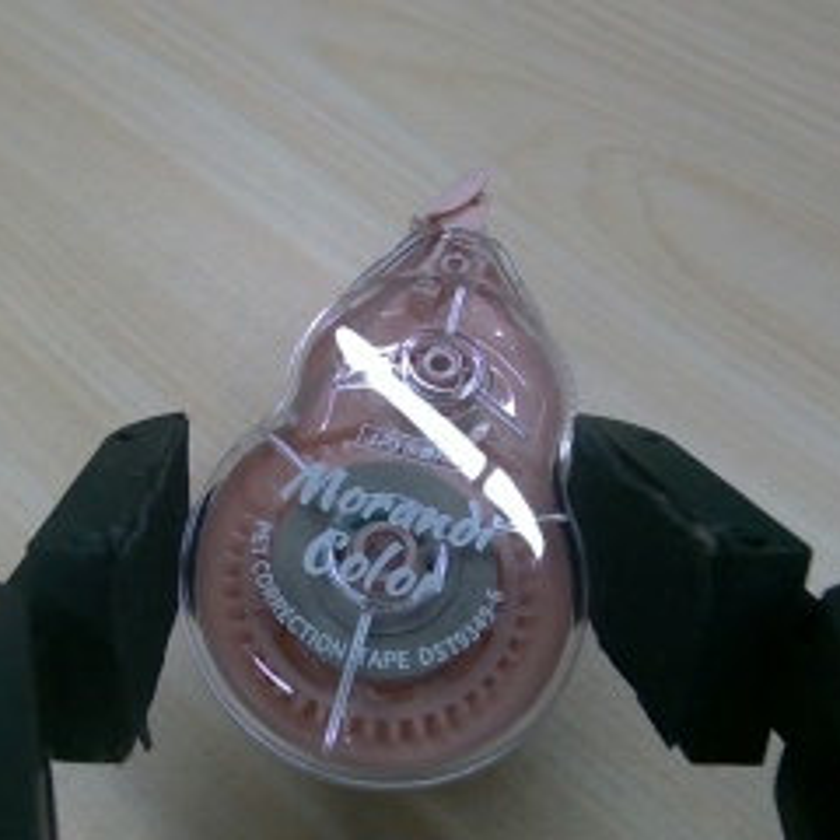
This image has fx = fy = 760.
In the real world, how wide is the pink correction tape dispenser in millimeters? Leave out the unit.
41
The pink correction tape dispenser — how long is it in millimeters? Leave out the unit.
59
